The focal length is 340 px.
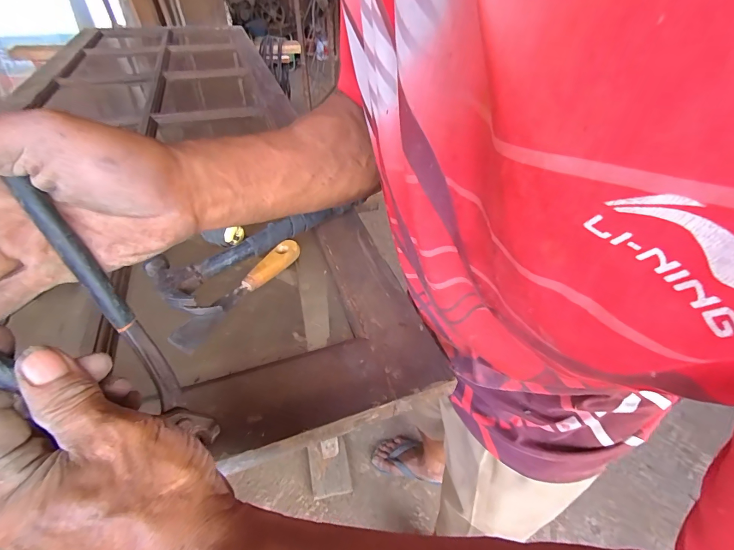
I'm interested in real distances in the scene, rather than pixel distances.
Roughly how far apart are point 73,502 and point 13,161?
15.5 centimetres

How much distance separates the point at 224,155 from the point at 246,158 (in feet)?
0.06

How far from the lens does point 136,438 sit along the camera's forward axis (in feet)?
0.53

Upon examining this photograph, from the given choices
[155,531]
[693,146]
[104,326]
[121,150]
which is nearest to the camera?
[693,146]

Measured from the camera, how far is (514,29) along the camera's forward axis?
0.11 meters

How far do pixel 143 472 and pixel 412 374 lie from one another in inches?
8.02

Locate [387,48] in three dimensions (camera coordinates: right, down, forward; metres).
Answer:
(0.012, -0.136, 0.205)

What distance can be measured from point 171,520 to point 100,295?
129mm

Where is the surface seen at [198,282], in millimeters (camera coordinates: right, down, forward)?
(-184, 8, 373)

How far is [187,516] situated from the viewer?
155mm

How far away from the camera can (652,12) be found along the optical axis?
0.09 meters

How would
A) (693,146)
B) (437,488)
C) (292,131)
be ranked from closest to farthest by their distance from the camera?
(693,146), (292,131), (437,488)

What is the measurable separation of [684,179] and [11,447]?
0.908 feet

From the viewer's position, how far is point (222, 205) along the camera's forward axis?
9.46 inches

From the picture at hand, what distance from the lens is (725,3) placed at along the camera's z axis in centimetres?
7.7

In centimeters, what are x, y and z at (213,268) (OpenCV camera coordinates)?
(-17.0, -0.7, 37.9)

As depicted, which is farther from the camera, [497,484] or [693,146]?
[497,484]

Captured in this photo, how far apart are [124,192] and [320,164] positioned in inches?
5.87

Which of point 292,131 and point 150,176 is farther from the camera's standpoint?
point 292,131

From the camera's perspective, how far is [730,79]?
7.9cm

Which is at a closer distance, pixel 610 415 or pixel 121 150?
pixel 121 150

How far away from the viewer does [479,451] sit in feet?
1.40

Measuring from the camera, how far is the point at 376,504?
1000mm
